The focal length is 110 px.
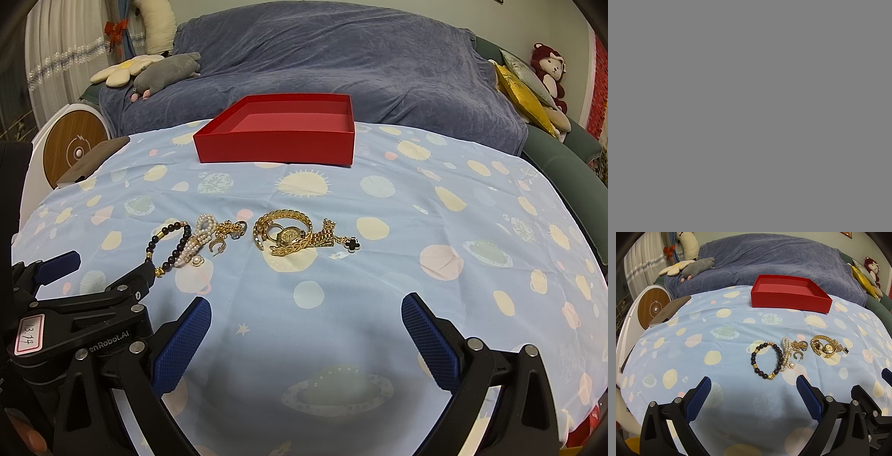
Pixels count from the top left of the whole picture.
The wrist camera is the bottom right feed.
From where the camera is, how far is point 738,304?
0.31 meters

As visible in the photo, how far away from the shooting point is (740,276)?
28.71 inches

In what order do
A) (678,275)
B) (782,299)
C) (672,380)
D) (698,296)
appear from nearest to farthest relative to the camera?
(672,380) < (782,299) < (698,296) < (678,275)

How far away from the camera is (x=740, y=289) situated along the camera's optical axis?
398 mm

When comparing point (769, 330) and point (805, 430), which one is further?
point (769, 330)

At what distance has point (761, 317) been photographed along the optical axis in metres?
0.26

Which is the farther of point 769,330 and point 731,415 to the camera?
point 769,330

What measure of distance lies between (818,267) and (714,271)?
44.16 inches

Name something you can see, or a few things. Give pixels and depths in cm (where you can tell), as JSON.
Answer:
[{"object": "white pearl strand", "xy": [786, 353]}, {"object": "empty shallow red cardboard box", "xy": [790, 301], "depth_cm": 26.2}, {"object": "pale blue planet-print cloth", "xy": [688, 328], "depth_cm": 25.6}]

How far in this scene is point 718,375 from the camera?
16.6cm

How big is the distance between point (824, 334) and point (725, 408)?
249mm

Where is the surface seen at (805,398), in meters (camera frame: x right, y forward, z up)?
(0.049, 0.087, -0.049)

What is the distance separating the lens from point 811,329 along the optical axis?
22.2 cm

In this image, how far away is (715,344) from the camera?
208 millimetres

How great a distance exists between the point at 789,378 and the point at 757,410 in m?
0.07

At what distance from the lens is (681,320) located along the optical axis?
0.28 meters

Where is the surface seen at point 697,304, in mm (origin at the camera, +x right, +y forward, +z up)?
(-220, 347, 167)

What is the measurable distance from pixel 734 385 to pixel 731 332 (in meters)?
0.12
